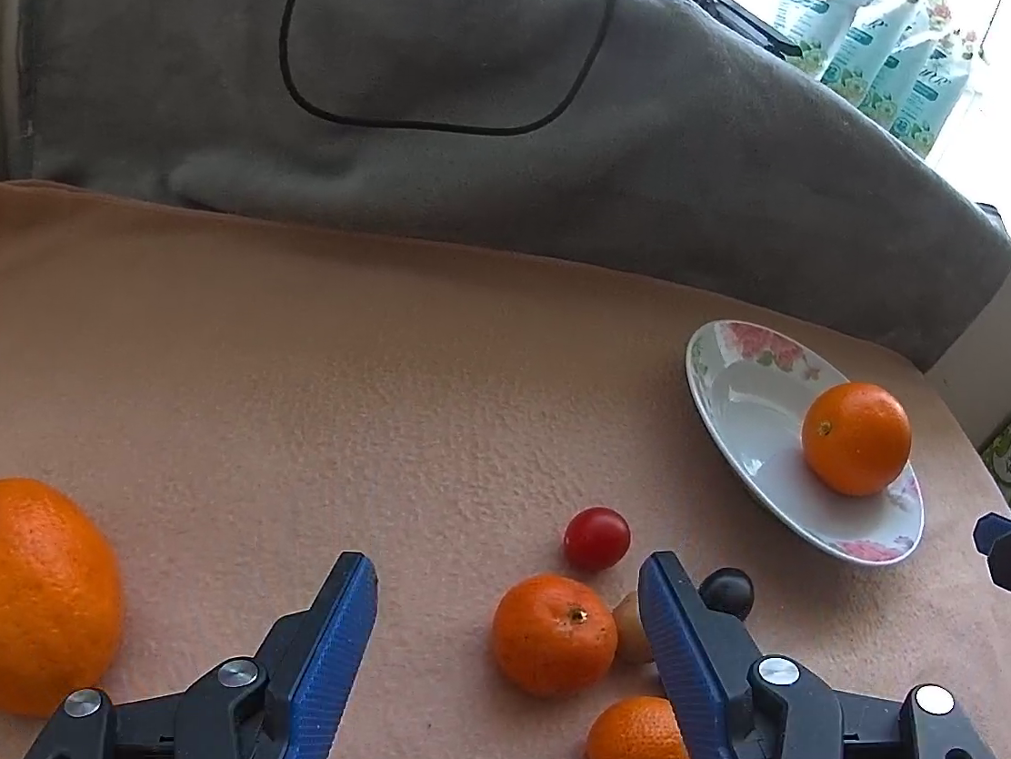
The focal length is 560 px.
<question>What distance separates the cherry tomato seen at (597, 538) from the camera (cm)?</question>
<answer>20.2 cm.</answer>
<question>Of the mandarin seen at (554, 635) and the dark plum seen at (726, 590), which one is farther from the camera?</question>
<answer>The dark plum.</answer>
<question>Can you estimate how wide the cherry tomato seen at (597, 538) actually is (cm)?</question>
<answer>2.7 cm.</answer>
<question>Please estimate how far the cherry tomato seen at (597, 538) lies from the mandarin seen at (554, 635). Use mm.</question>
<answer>53 mm.</answer>
